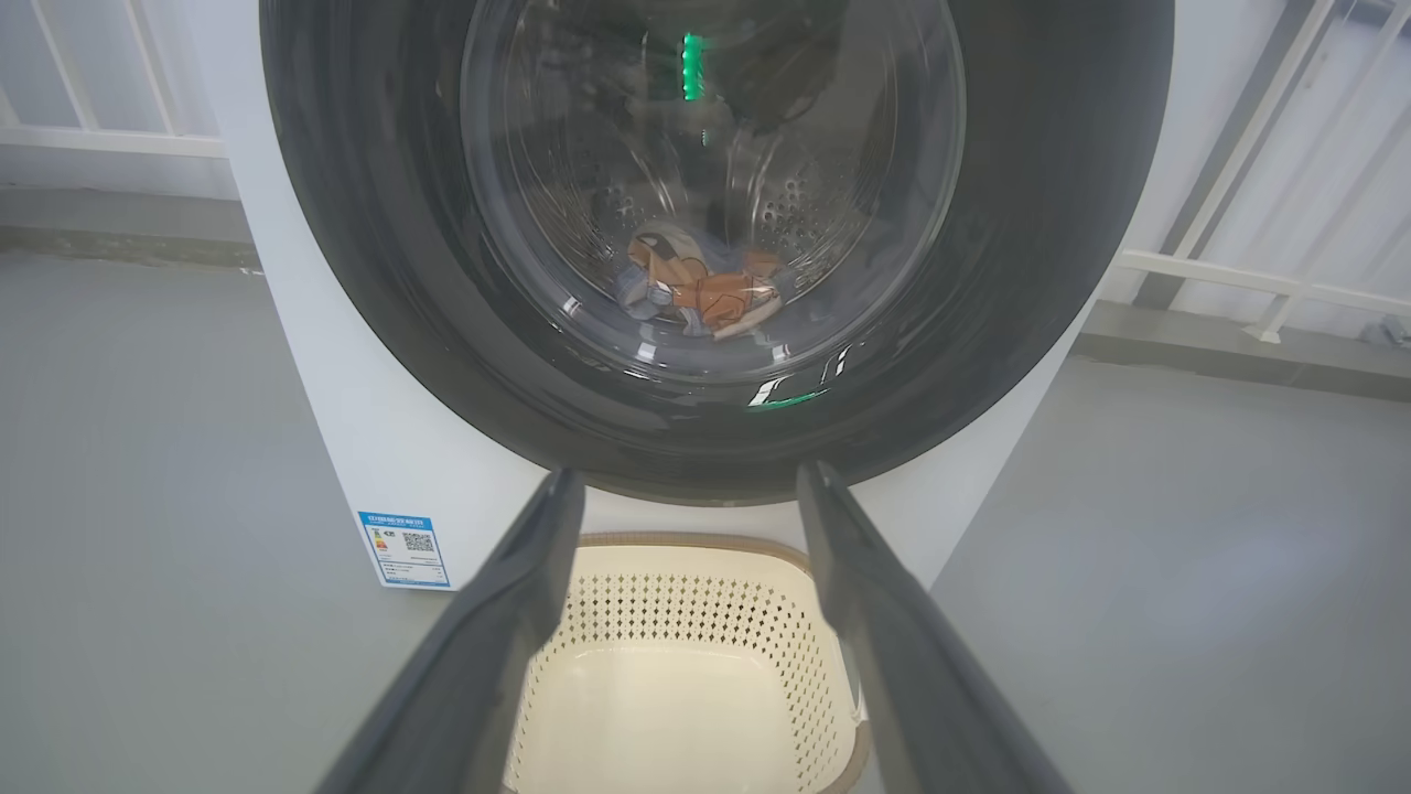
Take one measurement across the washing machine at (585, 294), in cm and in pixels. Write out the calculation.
Real size: about 53.1 cm
Endpoints: (272, 294), (1092, 294)
Size in the image = 1092 - 272 = 820 px
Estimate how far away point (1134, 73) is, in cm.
25.9
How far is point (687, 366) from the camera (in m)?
0.405
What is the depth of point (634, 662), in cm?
49.6
